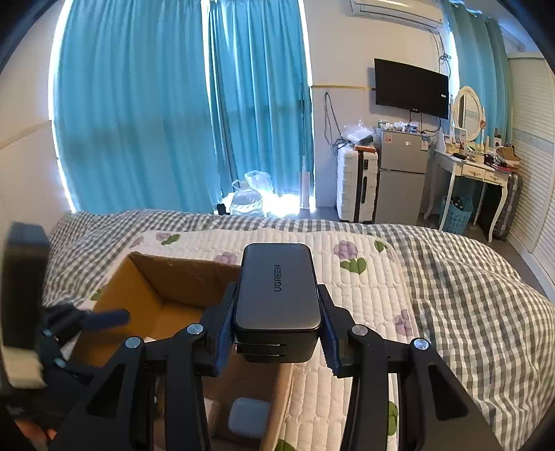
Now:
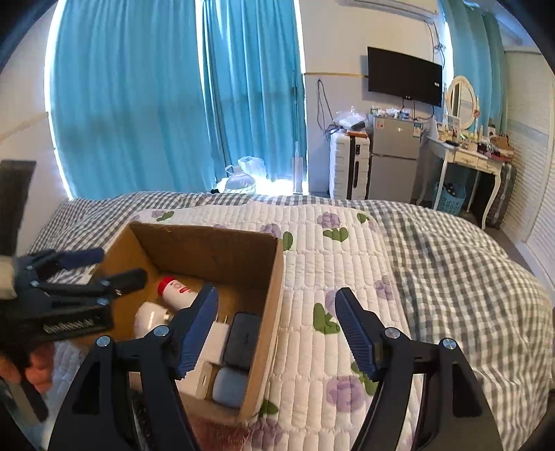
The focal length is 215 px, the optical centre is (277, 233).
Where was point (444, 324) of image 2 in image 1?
[461, 358]
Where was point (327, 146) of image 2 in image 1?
[335, 160]
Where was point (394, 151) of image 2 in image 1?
[402, 165]
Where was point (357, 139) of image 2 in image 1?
[365, 153]
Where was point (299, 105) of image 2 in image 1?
[306, 119]
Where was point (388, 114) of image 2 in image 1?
[396, 128]
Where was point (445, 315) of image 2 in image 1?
[462, 348]
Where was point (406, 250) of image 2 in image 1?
[424, 280]
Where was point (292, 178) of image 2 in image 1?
[299, 193]
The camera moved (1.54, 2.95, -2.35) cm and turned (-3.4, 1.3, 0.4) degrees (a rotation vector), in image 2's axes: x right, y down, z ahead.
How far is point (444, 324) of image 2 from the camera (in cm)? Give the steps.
Match in image 1: (461, 358)
Lens distortion: too large to triangulate
Depth ≈ 19.3 cm
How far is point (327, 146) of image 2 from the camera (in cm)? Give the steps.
Match in image 1: (335, 160)
Lens distortion: too large to triangulate
Depth ≈ 182.1 cm
